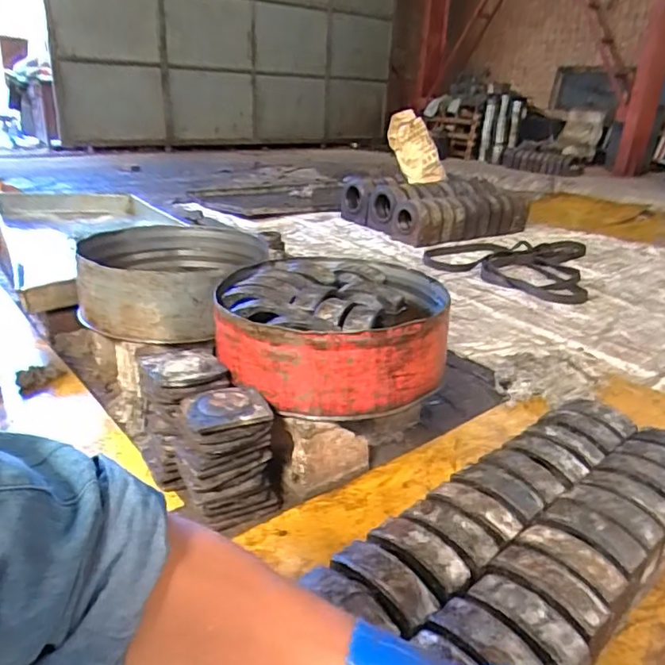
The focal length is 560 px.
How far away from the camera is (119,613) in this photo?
0.320 metres

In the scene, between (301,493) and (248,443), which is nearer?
(248,443)

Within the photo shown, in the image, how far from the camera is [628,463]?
114.0 cm

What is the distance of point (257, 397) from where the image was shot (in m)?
1.229

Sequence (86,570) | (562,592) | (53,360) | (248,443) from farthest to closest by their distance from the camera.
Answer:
(53,360) → (248,443) → (562,592) → (86,570)

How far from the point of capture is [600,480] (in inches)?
43.09

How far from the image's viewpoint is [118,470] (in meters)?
0.362

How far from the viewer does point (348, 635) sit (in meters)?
0.336

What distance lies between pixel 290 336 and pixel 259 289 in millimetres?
309

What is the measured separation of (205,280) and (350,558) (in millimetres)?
924

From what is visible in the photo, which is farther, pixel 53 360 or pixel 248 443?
pixel 53 360

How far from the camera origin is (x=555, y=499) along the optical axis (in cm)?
105.5

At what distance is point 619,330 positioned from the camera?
7.803 ft

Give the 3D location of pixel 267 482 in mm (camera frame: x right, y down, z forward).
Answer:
(-145, 331, 1236)

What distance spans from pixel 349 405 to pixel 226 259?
3.379ft

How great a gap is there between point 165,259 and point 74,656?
1876mm

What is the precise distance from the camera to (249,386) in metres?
1.268

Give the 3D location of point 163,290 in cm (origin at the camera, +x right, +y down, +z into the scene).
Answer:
(-46.1, -11.6, 152.6)

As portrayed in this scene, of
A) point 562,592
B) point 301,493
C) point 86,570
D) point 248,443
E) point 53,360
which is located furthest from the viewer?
point 53,360

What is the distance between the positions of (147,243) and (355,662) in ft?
6.124

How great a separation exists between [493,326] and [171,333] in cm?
146.7

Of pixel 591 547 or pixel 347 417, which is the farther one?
pixel 347 417

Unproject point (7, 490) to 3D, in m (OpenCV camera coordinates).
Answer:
(-0.165, 0.080, 0.284)
